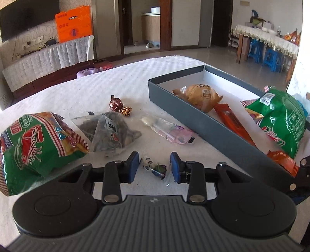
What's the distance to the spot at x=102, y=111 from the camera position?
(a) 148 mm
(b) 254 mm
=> b
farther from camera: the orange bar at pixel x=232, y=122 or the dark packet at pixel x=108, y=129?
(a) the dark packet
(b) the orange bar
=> b
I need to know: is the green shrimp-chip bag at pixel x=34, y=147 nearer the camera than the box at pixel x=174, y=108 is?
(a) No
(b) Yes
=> b
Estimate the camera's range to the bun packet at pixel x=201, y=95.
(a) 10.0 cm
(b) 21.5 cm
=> b
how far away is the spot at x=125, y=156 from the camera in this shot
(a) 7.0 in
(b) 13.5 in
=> a
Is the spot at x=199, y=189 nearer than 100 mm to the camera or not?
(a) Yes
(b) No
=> a
